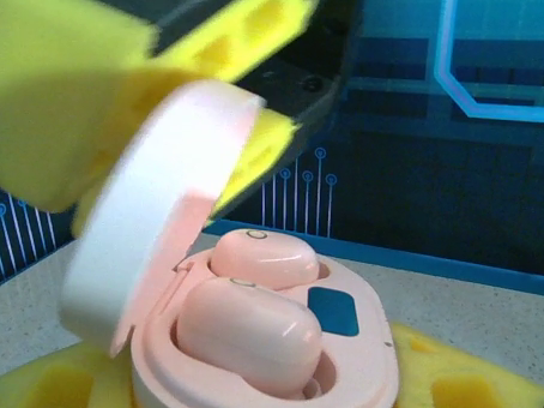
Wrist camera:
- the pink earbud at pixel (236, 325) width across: 1.2 cm
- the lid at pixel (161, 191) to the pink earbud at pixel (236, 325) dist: 2.0 cm
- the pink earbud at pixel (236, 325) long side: 2.0 cm
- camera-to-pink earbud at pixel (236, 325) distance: 6.0 cm
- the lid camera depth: 5.8 cm
